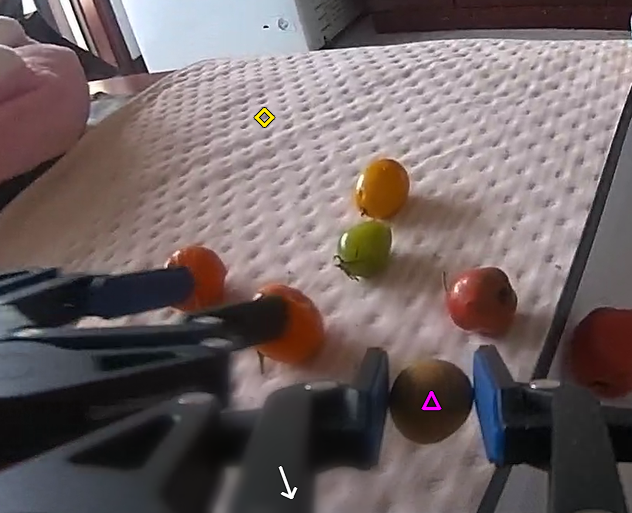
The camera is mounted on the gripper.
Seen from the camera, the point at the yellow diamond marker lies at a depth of 52 centimetres.
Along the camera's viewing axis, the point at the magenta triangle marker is 12 centimetres out.
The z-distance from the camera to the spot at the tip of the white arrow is 6 centimetres.
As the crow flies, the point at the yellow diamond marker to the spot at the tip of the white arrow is 48 centimetres.
